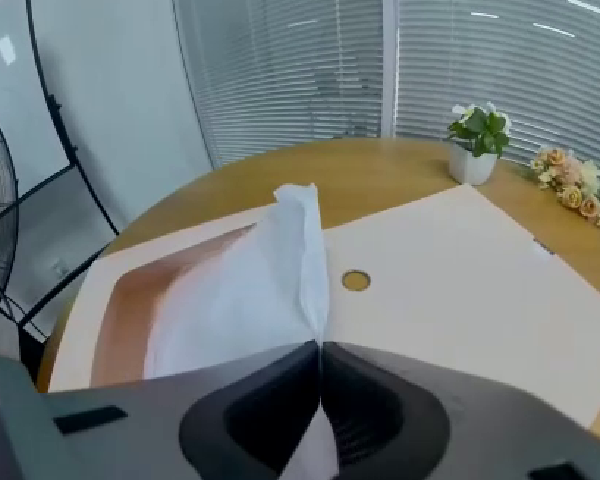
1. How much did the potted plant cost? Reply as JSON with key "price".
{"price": "can't tell from the photo"}
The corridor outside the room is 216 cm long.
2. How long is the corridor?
The corridor is 216 cm long.
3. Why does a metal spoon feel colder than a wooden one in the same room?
Metal conducts heat away from your hand faster than wood does.
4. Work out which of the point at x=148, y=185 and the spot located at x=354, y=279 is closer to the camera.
the spot located at x=354, y=279
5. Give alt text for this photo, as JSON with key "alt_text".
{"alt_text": "A black-tipped gripper holding a thin white sheet above a pale board on a round wooden table, with flowers and window blinds behind"}
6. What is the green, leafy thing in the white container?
A potted plant
